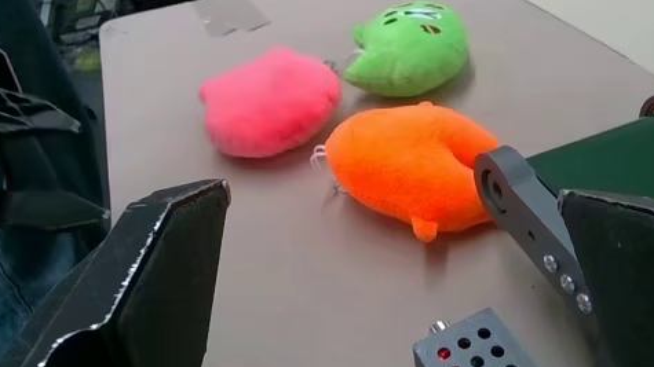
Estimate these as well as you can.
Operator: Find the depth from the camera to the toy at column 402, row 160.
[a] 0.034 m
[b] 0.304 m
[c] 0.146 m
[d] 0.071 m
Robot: [b] 0.304 m
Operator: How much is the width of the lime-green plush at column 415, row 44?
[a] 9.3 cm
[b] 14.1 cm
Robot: [a] 9.3 cm
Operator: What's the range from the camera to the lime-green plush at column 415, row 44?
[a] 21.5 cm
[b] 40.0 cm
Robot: [b] 40.0 cm
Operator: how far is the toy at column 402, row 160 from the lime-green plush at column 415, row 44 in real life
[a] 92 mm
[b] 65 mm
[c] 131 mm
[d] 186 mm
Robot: [c] 131 mm
